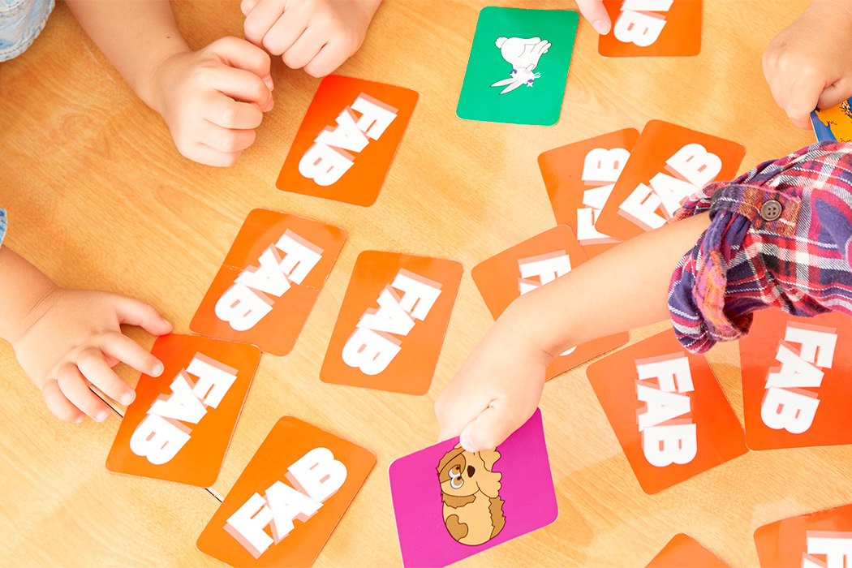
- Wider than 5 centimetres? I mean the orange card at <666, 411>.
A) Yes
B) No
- A)
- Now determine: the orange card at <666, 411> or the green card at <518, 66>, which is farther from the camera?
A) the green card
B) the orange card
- A)
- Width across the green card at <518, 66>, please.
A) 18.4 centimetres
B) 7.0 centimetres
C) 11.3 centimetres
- B)
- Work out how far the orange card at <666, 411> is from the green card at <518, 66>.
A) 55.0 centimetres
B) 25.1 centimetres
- B)
